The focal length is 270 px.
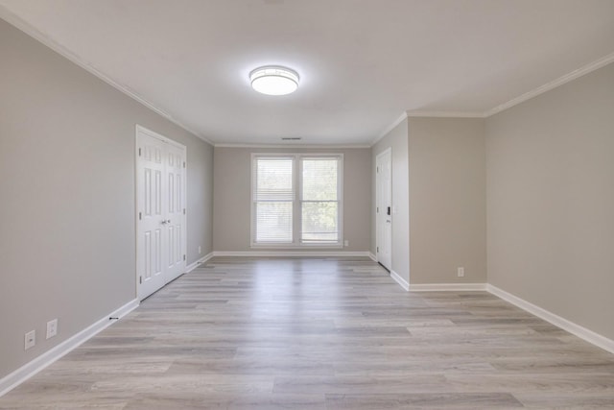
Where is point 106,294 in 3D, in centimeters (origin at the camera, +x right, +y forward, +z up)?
(-203, 278, -90)

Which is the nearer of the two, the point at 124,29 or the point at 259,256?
the point at 124,29

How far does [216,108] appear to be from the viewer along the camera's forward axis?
3.71 m

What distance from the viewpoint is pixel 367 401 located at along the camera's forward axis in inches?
68.8

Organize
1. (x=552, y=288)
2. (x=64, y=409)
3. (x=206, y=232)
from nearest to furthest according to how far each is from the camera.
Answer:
1. (x=64, y=409)
2. (x=552, y=288)
3. (x=206, y=232)

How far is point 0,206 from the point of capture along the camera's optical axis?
1.78m

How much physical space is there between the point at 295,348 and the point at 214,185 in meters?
4.54

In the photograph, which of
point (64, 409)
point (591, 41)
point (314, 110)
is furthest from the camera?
point (314, 110)

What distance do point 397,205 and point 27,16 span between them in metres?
4.33

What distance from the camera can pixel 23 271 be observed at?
1940mm

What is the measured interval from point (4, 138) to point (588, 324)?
4.85m

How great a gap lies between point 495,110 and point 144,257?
16.3 ft

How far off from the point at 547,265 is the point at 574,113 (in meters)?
1.55

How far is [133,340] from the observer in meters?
2.51

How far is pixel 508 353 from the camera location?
7.50 feet

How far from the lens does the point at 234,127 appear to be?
4.67 meters

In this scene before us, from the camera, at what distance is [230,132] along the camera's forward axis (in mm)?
5090

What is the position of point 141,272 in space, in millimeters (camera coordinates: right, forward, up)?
(-2075, 3445, -842)

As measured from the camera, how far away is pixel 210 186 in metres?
5.95

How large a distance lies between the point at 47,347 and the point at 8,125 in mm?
1657

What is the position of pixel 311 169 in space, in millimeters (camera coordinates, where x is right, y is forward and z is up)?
(97, 6176, 798)

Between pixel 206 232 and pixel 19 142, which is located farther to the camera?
pixel 206 232

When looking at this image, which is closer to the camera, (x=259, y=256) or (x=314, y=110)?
(x=314, y=110)
